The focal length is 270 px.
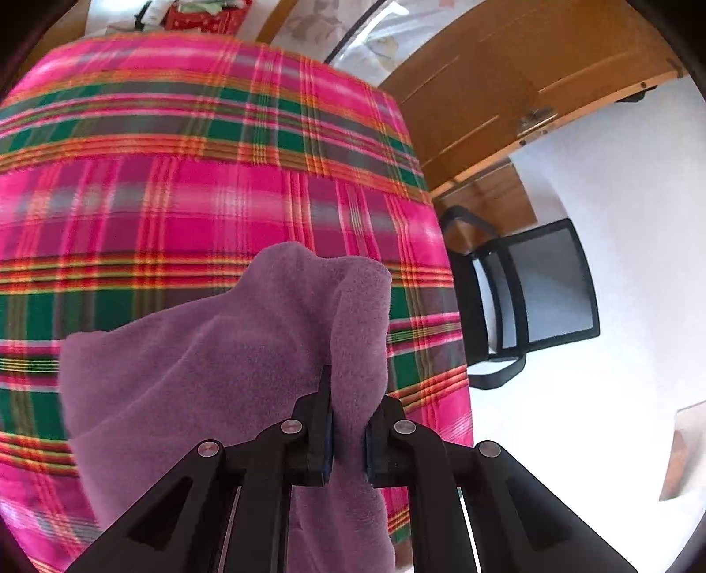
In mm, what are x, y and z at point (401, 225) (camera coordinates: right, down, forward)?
(65, -102, 343)

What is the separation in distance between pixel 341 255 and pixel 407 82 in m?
1.483

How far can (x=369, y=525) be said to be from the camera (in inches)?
3.14

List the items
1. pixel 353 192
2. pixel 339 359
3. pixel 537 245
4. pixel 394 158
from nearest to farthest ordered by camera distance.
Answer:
pixel 339 359, pixel 353 192, pixel 394 158, pixel 537 245

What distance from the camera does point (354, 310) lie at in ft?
0.325

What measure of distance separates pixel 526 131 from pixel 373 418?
3.153 feet

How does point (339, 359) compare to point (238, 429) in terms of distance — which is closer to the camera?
point (339, 359)

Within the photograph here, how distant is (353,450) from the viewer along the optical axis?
0.268 feet

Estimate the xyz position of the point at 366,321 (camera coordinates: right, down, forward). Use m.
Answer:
(0.005, 0.006, 0.098)

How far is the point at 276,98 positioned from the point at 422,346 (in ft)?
1.246

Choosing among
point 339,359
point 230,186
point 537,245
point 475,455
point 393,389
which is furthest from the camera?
point 537,245

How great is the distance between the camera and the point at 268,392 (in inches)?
5.32

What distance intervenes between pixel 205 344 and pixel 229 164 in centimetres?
18.3

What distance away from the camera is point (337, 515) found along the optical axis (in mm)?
83

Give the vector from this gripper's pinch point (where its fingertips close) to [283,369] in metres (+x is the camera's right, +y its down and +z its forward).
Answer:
(-0.035, -0.001, 0.002)

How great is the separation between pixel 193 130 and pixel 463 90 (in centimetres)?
113.6

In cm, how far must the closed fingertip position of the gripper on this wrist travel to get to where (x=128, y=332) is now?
15.0

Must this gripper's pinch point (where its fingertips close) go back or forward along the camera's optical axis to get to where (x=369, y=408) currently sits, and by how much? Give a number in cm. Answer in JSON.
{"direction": "back", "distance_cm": 4.3}

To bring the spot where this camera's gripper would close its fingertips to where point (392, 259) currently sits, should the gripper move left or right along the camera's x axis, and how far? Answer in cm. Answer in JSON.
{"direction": "right", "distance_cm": 4.8}

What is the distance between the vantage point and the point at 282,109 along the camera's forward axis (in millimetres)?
281

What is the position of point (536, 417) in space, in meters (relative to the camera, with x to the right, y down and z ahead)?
(0.723, 0.448, 0.818)

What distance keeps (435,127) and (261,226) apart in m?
1.092

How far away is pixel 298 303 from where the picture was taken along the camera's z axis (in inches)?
5.12

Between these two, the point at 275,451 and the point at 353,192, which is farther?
the point at 353,192

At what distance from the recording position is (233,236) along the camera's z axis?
0.216 metres

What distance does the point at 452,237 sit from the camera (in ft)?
3.811

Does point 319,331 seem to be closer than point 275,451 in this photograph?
No
